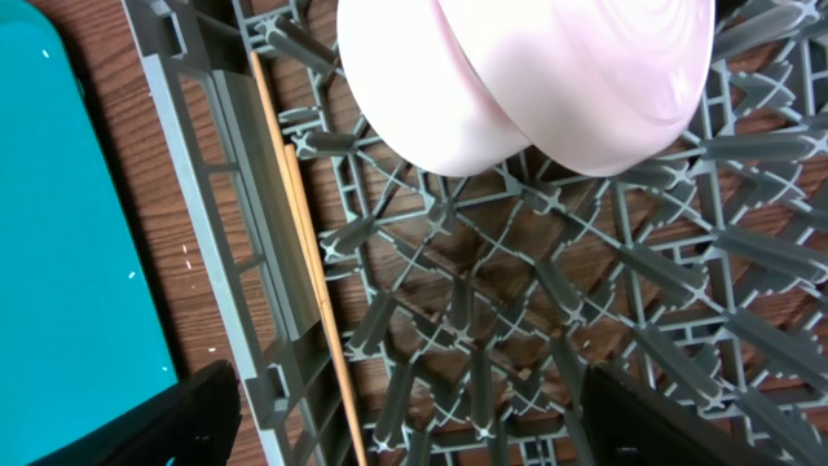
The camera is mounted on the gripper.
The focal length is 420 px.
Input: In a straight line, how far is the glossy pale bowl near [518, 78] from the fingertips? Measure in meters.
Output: 0.090 m
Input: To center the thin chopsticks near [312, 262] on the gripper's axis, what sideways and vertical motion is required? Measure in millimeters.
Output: left 64 mm and down 60 mm
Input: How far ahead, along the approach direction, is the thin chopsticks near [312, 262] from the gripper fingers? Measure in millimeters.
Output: 168 mm
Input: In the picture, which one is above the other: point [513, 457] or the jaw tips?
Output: the jaw tips
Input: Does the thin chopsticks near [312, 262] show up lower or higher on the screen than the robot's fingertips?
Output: higher
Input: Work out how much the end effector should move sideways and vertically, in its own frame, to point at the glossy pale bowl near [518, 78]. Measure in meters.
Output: right 0.031 m and up 0.061 m
